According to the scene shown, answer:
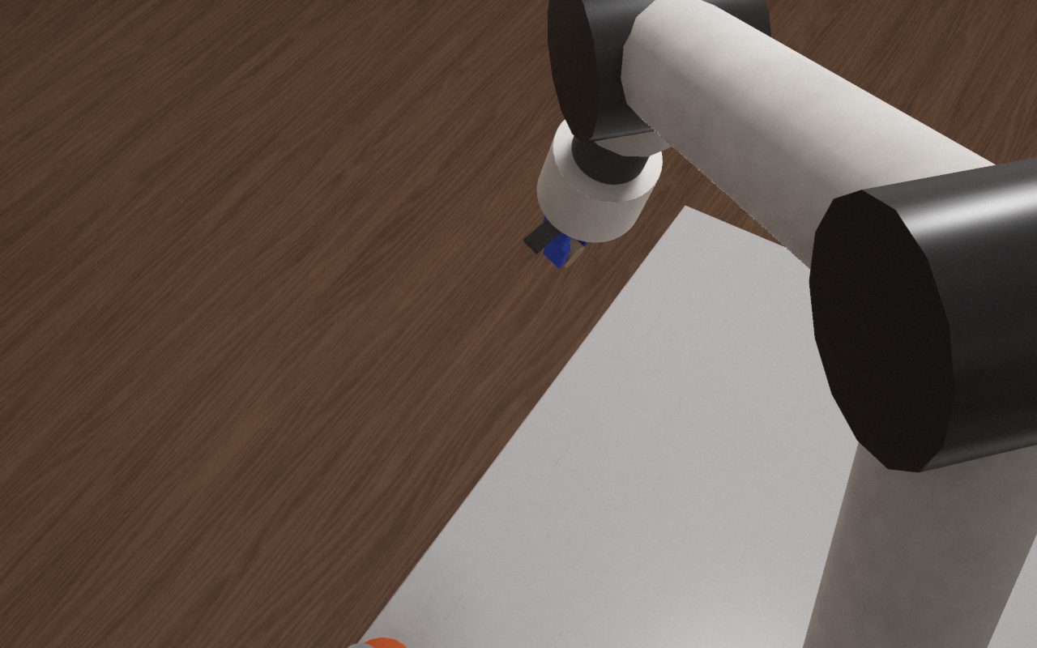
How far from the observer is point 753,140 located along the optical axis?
0.654m

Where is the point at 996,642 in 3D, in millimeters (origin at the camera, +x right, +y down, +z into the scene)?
(468, 312, 1334)

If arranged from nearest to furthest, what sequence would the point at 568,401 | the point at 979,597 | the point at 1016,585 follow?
the point at 979,597 < the point at 1016,585 < the point at 568,401

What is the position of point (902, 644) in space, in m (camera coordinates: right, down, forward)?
(0.172, 0.144, 0.612)

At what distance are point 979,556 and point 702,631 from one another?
794mm

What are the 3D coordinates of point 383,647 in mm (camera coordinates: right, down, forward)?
(-123, 295, 1243)

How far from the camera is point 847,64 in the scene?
304.0cm

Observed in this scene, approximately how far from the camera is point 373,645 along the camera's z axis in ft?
4.089

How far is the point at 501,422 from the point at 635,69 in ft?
5.160

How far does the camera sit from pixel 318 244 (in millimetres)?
2614

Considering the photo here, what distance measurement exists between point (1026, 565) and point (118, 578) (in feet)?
4.469

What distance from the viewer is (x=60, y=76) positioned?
9.561 ft

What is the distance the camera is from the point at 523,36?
120.60 inches

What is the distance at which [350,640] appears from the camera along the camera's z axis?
2067mm

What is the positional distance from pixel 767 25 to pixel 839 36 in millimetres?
2369

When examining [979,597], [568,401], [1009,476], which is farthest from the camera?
[568,401]

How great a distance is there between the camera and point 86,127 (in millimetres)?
2810

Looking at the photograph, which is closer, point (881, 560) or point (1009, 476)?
point (1009, 476)

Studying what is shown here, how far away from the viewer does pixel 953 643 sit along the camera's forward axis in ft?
1.993

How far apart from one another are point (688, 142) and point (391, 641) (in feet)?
2.229

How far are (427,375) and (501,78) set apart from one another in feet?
2.767

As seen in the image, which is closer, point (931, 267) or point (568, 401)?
point (931, 267)

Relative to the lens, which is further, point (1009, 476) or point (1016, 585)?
point (1016, 585)
